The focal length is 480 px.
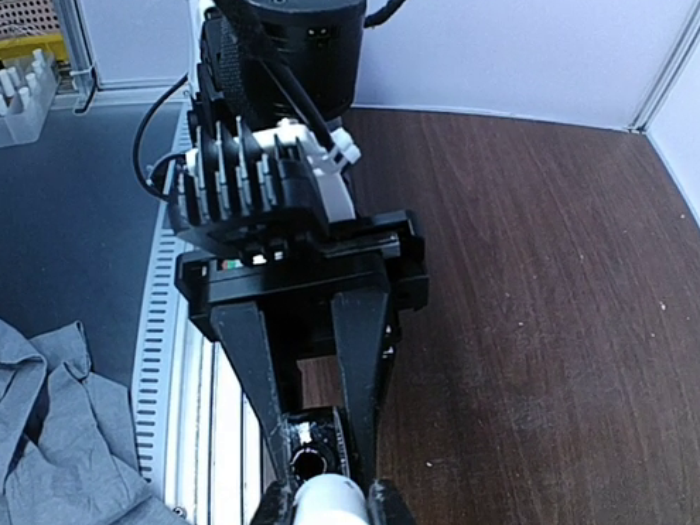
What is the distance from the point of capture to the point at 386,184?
61.5cm

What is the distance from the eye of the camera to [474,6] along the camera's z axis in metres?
0.624

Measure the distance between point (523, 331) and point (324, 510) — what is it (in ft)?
1.599

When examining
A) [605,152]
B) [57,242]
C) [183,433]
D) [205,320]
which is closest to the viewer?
[205,320]

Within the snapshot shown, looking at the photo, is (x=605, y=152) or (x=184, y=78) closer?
(x=184, y=78)

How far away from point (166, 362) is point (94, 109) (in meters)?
0.439

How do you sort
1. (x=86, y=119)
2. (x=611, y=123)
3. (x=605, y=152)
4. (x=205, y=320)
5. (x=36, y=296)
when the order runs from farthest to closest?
(x=611, y=123) → (x=605, y=152) → (x=86, y=119) → (x=36, y=296) → (x=205, y=320)

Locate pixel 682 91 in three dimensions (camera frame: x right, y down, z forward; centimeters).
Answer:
(62.0, -30.7, 70.3)

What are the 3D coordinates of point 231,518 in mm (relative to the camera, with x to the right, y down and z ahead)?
(-101, 226, 373)

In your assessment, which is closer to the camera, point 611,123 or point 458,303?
point 458,303

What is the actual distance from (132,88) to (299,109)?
674mm

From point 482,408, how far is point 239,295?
1.204ft

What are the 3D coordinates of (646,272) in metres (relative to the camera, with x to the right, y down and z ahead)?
(0.420, 0.017, 0.590)

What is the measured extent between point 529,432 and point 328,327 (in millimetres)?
347

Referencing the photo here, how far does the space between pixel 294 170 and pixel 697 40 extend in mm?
908

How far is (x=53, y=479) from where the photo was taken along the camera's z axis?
0.313 metres

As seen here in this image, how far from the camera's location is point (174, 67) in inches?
26.04

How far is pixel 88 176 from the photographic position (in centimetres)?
56.5

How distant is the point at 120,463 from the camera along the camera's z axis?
0.350 metres

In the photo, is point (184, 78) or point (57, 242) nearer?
point (57, 242)

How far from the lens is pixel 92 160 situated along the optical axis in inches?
22.83

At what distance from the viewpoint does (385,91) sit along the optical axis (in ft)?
2.442

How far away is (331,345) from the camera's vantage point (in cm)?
21.5
